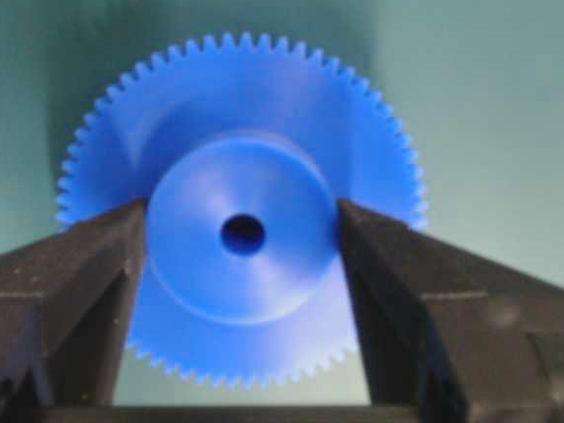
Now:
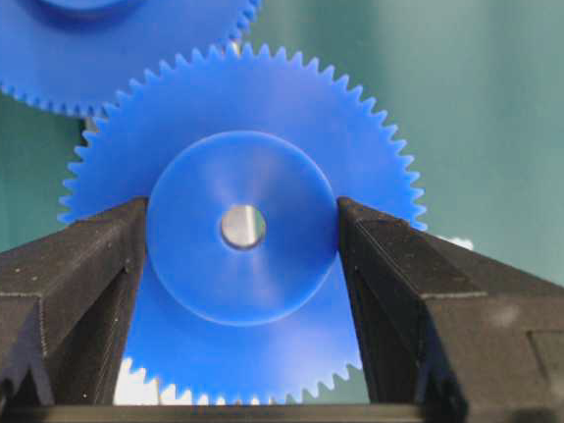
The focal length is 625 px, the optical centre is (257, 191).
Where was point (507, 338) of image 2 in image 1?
on the gripper
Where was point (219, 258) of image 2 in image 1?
moved
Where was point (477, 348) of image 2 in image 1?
on the gripper
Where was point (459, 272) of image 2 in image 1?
on the gripper
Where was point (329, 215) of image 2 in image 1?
moved
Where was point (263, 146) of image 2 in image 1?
moved
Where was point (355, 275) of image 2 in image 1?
on the gripper
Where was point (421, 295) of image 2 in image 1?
on the gripper
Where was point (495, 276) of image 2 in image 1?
on the gripper
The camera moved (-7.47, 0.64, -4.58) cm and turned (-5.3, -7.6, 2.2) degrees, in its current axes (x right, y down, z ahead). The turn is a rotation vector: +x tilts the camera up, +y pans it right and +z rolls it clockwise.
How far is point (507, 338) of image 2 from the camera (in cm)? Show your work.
In image 1: it moves with the camera, so can't triangulate
Depth by eye: about 8.0 cm
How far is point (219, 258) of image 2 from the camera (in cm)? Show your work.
In image 1: it moved, so can't triangulate
Depth by eye: about 15.3 cm
